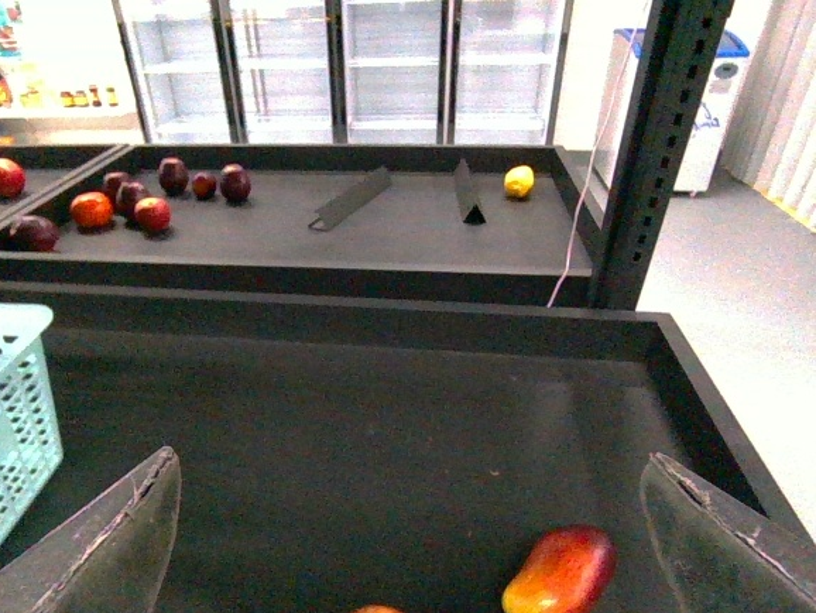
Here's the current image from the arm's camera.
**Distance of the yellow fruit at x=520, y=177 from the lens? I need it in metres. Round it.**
1.28 m

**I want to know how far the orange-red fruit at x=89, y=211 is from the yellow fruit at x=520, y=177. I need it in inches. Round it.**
38 in

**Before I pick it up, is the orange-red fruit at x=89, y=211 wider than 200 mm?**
nope

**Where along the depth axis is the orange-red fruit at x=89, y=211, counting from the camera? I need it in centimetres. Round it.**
123 cm

